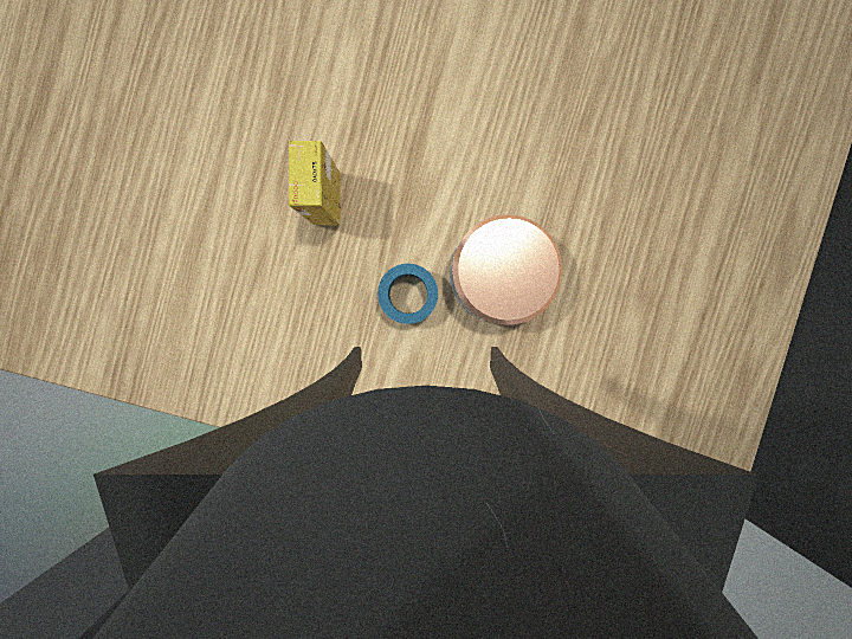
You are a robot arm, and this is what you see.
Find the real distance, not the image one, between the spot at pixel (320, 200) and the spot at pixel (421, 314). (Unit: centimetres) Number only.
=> 11.2
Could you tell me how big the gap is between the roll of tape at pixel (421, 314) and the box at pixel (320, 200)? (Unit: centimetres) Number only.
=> 5.8
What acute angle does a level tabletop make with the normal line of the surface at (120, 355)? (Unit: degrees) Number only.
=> 90
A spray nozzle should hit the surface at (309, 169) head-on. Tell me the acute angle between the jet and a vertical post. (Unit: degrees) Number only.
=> 0
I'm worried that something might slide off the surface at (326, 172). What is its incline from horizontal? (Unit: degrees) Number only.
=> 89
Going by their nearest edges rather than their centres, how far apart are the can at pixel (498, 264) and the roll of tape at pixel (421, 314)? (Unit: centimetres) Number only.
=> 1.2
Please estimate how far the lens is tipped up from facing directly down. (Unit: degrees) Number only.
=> 2
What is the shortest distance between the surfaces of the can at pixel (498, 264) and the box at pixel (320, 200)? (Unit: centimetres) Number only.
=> 9.9
